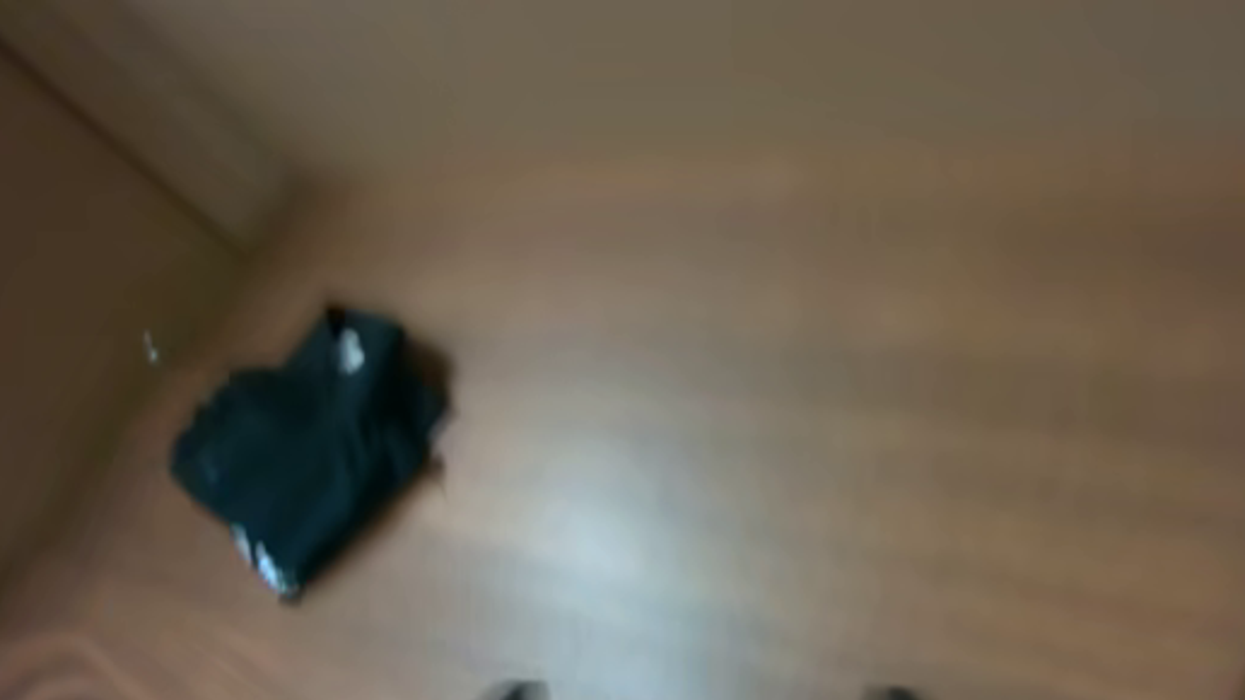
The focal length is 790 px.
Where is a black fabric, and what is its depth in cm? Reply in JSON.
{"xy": [305, 445], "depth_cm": 61.3}
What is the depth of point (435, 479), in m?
0.613
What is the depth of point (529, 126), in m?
0.732
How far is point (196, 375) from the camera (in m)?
0.797
